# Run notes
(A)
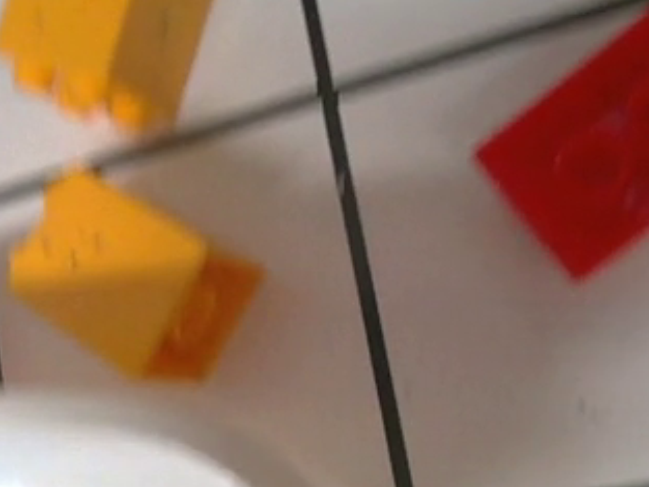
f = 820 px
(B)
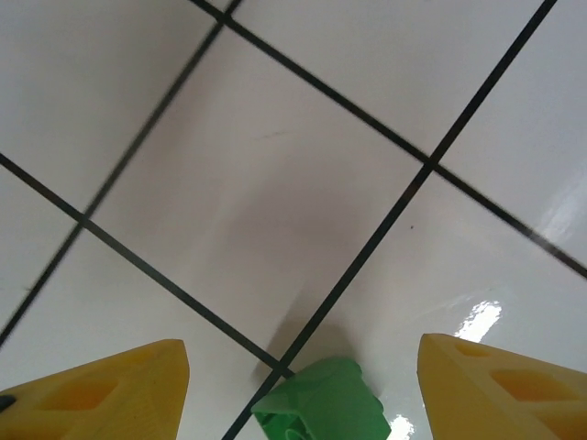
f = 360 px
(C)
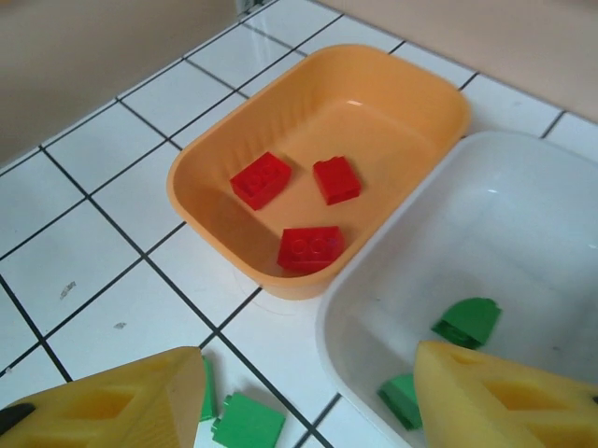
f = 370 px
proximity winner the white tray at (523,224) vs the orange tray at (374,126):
The white tray.
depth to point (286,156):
371 mm.
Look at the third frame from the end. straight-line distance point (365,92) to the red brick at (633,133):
63 mm.
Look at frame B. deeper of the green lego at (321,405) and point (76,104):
Point (76,104).
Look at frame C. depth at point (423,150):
358 mm.
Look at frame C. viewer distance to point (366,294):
286 mm.
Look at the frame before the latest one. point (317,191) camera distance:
142 mm.
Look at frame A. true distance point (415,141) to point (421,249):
24 mm.
